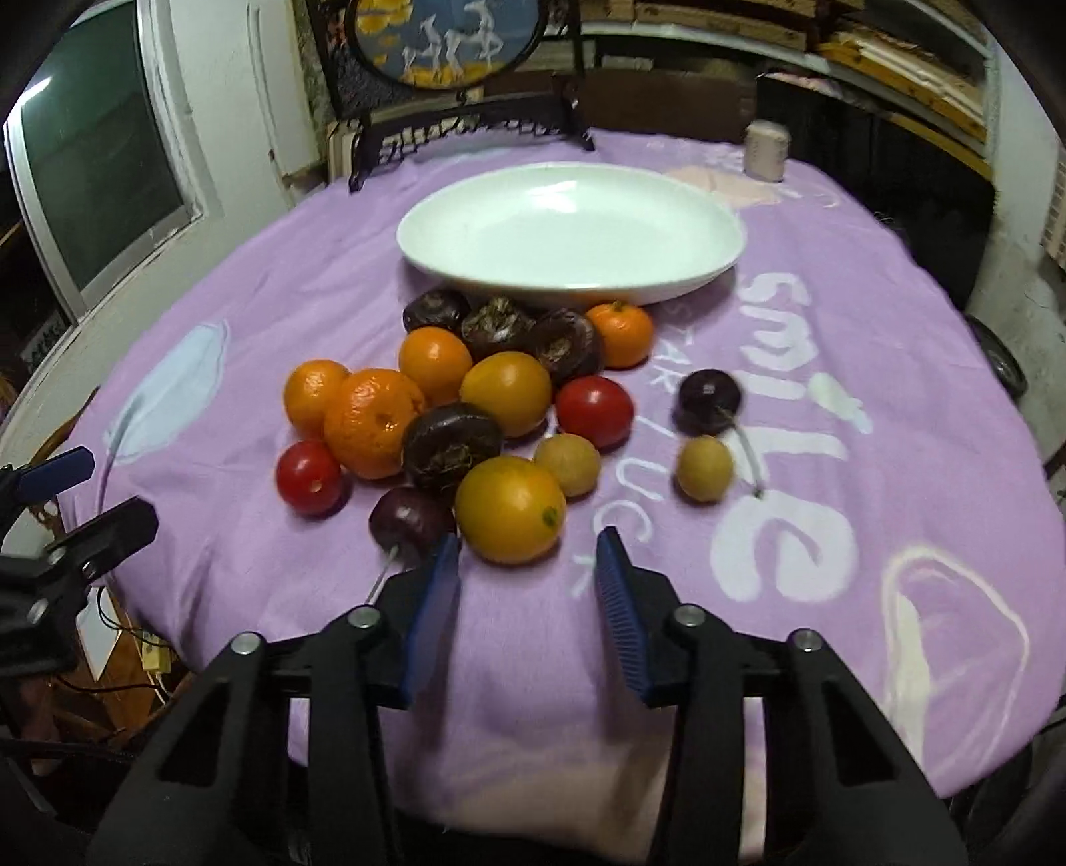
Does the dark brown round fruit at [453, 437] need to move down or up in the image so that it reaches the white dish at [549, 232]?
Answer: Up.
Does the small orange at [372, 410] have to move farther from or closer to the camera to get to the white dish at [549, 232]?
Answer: Farther.
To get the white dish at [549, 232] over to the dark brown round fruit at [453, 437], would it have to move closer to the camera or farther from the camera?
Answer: Closer.
